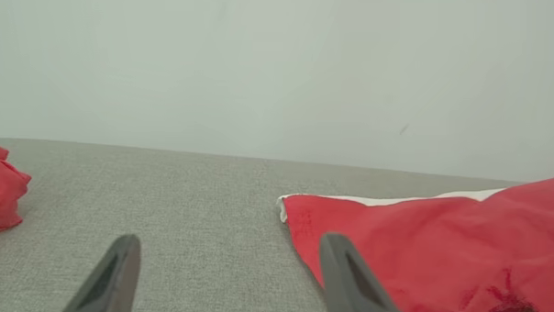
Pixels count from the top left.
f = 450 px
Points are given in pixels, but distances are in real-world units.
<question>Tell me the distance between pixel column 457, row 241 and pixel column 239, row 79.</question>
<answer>roughly 14.8 in</answer>
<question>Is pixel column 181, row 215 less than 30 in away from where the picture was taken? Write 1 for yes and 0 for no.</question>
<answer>1</answer>
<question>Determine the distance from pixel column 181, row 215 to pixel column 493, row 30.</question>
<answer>roughly 19.8 in</answer>
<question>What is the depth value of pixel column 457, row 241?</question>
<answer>roughly 13.5 in</answer>
